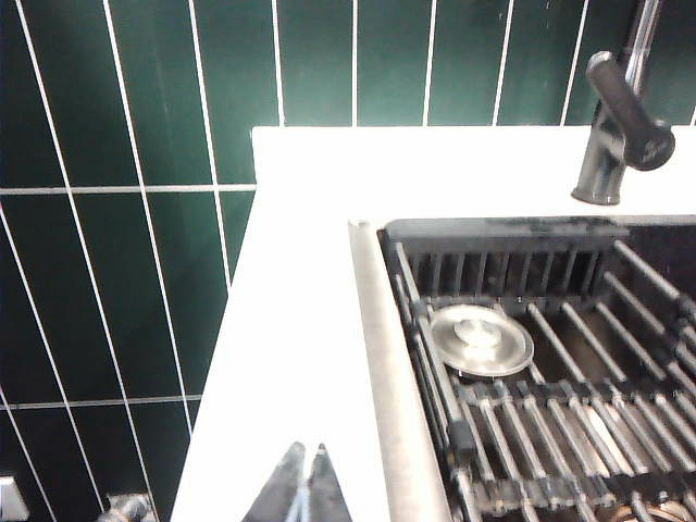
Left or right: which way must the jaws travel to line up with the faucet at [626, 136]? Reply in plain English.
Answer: In this image, the faucet at [626, 136] sits on the gripper's right.
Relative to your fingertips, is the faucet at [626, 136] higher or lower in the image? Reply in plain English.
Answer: The faucet at [626, 136] is higher in the image.
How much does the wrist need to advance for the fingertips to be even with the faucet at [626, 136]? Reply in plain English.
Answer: Along where the gripper points, the separation between its tips and the faucet at [626, 136] is 35.1 centimeters.
